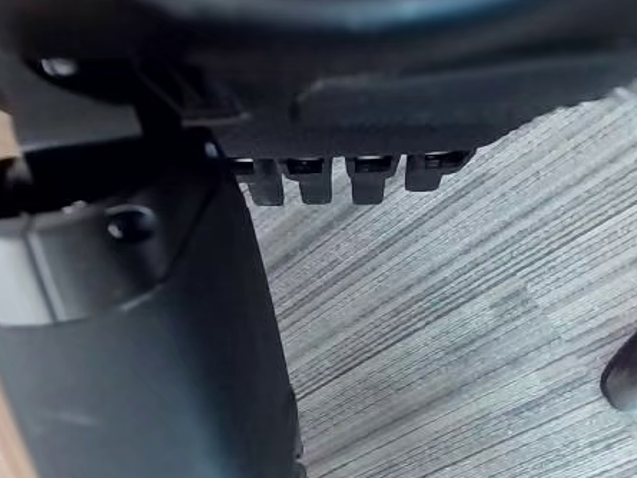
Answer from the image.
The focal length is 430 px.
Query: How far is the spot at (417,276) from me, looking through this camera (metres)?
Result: 0.590 m
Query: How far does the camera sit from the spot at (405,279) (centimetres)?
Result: 59.6 cm
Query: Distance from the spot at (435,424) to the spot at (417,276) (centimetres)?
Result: 20.7 cm
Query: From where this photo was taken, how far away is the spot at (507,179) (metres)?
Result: 0.547 m
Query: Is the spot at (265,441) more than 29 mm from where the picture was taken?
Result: Yes
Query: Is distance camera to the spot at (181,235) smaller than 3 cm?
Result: No
